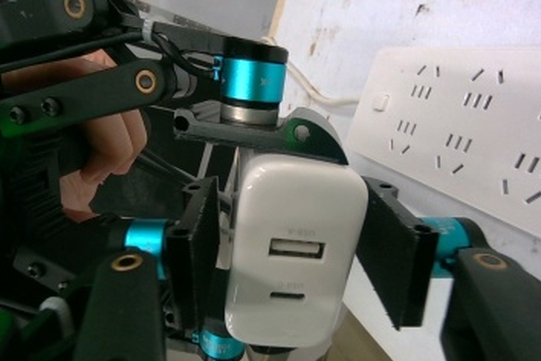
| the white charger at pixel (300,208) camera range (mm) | 62 |
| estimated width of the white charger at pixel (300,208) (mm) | 24 |
